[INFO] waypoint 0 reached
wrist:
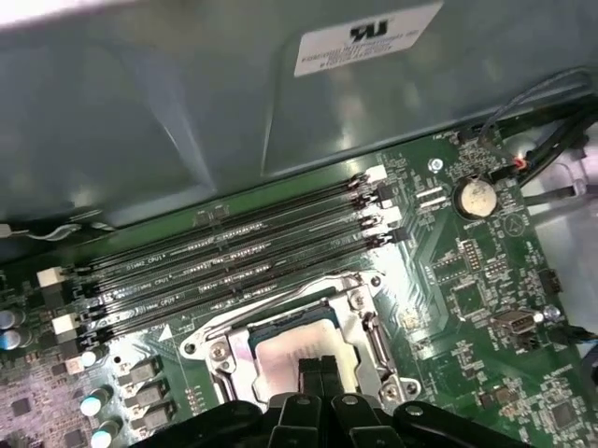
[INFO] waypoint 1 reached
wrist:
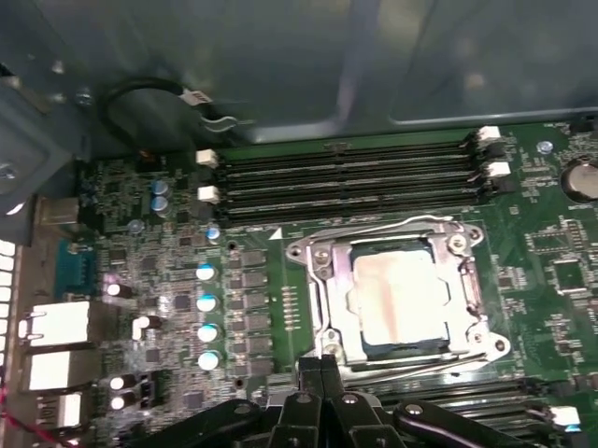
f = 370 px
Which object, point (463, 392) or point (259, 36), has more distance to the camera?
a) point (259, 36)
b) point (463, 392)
b
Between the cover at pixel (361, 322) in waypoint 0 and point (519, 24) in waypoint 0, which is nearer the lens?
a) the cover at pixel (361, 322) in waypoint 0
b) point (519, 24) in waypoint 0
b
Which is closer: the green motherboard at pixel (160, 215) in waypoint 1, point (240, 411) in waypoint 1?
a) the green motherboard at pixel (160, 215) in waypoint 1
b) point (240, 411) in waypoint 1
b
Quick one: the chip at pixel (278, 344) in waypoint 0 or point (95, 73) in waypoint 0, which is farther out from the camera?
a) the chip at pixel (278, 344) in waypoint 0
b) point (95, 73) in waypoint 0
a
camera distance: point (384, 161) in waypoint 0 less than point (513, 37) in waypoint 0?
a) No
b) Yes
a
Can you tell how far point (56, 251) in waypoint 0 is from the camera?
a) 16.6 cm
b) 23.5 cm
a
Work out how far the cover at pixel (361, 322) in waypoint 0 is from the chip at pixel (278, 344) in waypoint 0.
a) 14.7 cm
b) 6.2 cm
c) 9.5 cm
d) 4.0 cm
d
